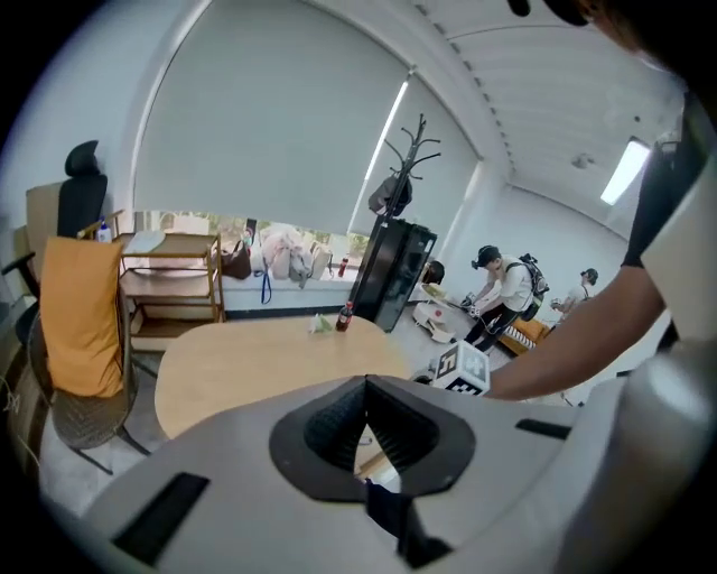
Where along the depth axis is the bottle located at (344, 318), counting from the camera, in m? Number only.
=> 0.80
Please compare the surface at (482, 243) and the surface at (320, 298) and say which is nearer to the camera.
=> surface at (320, 298)
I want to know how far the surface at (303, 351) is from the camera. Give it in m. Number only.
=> 0.64
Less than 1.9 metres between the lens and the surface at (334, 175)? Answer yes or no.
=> Yes
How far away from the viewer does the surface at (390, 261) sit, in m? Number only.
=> 1.29
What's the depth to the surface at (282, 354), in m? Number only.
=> 0.59
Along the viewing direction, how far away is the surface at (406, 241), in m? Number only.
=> 1.22
